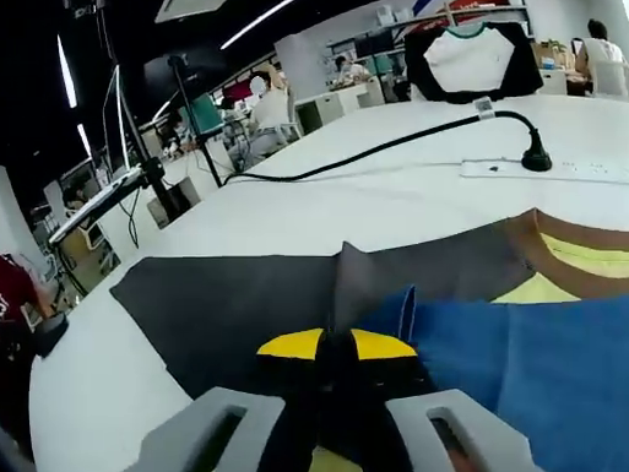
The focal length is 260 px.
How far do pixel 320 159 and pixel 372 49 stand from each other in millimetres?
3418

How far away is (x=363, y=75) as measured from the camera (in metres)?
3.445

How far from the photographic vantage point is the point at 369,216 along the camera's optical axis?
0.230 meters

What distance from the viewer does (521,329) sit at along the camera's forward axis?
8.8cm

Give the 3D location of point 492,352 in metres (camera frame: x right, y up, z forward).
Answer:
(0.077, -0.055, 0.087)

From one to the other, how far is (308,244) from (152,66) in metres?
2.043

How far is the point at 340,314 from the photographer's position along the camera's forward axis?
13.6 cm

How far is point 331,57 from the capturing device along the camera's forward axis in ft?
15.754

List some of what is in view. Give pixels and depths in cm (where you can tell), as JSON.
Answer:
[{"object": "garment", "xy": [537, 325], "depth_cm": 8.4}, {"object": "black cable", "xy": [390, 144]}, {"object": "table", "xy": [352, 202], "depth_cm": 26.1}]

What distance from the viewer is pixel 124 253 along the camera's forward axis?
147.9cm

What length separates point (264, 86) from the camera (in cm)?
212.2

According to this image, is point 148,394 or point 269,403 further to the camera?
point 148,394

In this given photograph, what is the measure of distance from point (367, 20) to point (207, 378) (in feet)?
19.173

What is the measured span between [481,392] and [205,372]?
5.92 inches

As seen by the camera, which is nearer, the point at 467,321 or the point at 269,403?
the point at 269,403

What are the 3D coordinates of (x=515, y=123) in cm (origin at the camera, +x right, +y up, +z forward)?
(34.1, 18.7, 31.1)

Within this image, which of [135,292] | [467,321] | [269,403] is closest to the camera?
[269,403]

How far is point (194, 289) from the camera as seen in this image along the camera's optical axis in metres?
0.221
